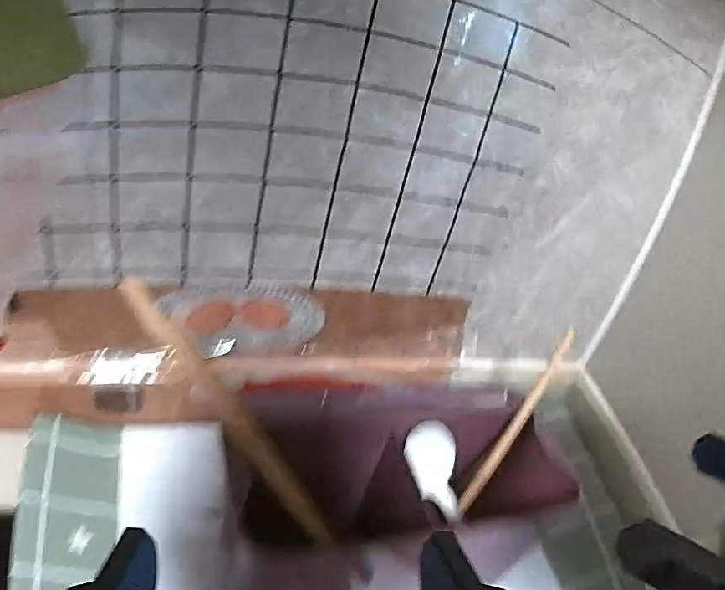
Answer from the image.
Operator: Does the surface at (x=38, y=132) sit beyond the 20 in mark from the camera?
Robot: no
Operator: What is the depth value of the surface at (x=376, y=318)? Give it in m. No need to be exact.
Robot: Measured from the camera, the surface at (x=376, y=318) is 0.35 m away.
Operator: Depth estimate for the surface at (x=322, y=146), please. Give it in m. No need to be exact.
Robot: The distance between the lens and the surface at (x=322, y=146) is 0.27 m.
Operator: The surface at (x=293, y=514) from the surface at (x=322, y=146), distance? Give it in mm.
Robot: The estimated distance from the surface at (x=322, y=146) to the surface at (x=293, y=514) is 195 mm.
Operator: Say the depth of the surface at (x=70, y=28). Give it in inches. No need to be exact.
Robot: The surface at (x=70, y=28) sits 8 in from the camera.
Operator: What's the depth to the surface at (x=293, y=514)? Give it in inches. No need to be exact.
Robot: Along the camera's viewing axis, the surface at (x=293, y=514) is 10 in out.
